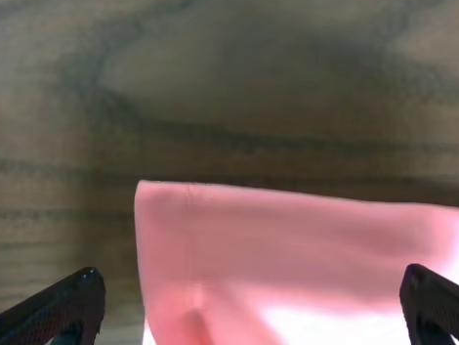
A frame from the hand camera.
- How far is the pink cloth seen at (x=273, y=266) from me, looking through this camera (cm)?
- It's roughly 11.5cm from the lens.
- How far should the hand move laterally to line up with the pink cloth (cm)?
- It's 1.1cm to the right.
